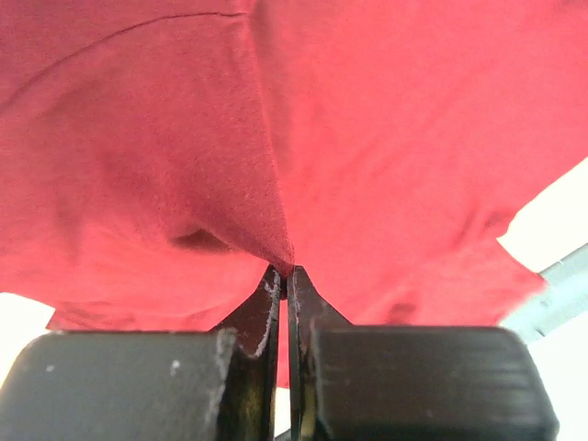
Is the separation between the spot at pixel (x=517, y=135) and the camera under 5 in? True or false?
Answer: false
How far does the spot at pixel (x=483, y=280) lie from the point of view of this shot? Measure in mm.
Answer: 301
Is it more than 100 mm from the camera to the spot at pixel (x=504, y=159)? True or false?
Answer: true
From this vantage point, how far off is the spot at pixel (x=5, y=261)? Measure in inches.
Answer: 7.8
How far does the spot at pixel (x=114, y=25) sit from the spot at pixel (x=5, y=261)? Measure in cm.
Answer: 14.4
